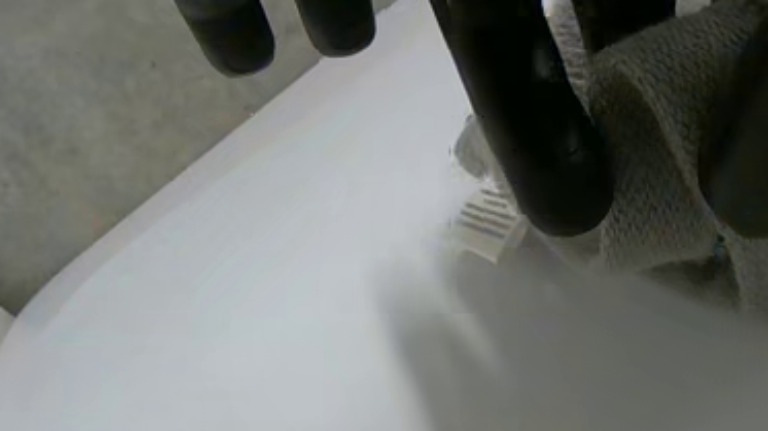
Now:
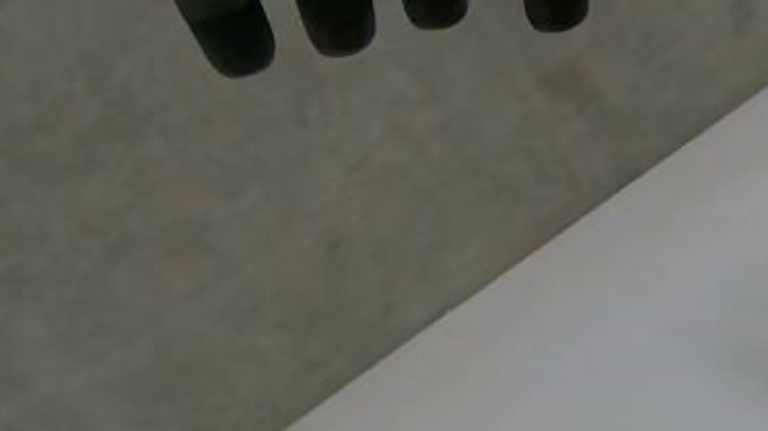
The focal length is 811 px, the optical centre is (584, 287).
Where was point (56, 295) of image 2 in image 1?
out of view
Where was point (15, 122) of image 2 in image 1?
out of view
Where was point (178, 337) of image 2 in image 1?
out of view
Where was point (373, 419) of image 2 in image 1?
[359, 71]
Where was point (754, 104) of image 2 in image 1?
out of view
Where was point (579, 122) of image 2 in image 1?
out of view
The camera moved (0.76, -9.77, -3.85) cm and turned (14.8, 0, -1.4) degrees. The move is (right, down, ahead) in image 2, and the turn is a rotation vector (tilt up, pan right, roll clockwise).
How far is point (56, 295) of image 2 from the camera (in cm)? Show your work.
Same point in image 1: out of view, so can't triangulate
Depth by eye ≈ 58.7 cm
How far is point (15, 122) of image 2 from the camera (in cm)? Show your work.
Same point in image 1: out of view, so can't triangulate
Depth by eye ≈ 55.9 cm
